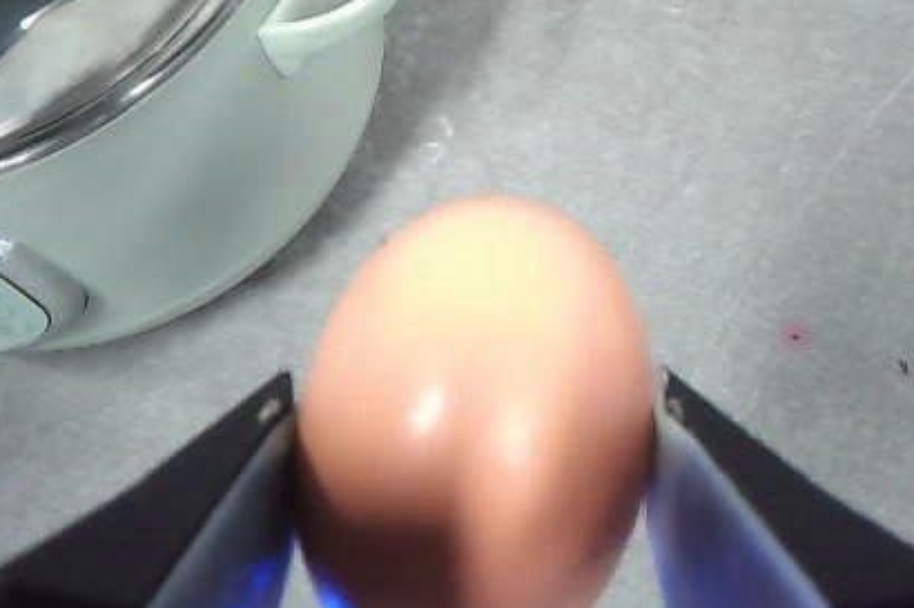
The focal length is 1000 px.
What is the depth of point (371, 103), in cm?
39.0
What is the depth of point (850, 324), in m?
0.36
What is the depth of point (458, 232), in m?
0.12
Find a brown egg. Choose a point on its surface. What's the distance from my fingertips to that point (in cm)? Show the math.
Where the fingertips would meet: at (471, 397), depth ≈ 13.4 cm
Brown egg: at (478, 408), depth ≈ 10.0 cm
Forward = object depth - fingertip depth = 10.0 - 13.4 = -3.4 cm
Right of the fingertips ≈ 0.1 cm
Down from the fingertips ≈ -0.5 cm
Straight-line distance = √(forward² + right² + down²) = √((-3.4)² + 0.1² + (-0.5)²) = 3.4 cm
